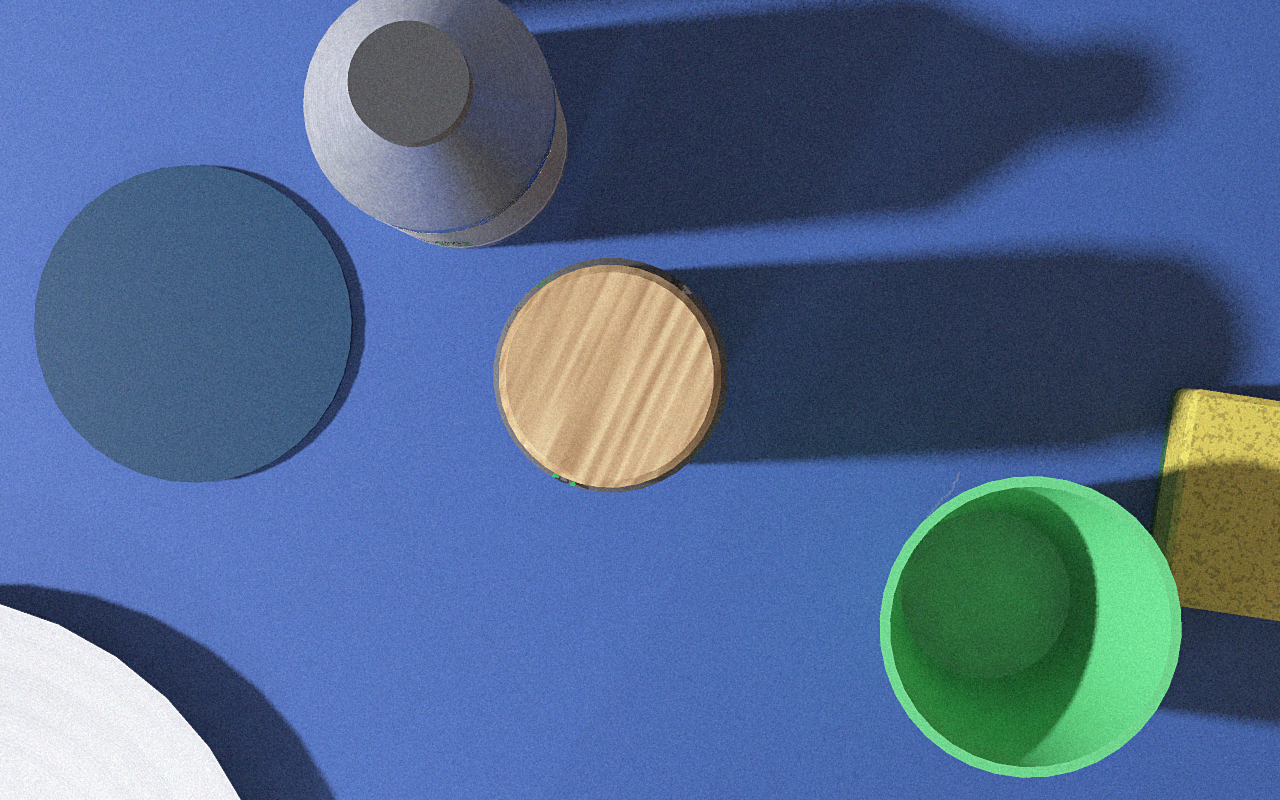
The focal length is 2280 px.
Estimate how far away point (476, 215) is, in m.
0.615
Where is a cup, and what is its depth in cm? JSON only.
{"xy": [1030, 626], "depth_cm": 74.0}
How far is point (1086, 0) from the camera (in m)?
0.739
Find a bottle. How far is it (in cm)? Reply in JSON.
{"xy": [437, 118], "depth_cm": 56.2}
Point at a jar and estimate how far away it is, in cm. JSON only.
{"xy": [610, 375], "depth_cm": 59.5}
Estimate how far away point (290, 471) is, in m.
0.743
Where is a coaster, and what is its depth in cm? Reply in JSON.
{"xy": [193, 323], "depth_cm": 73.8}
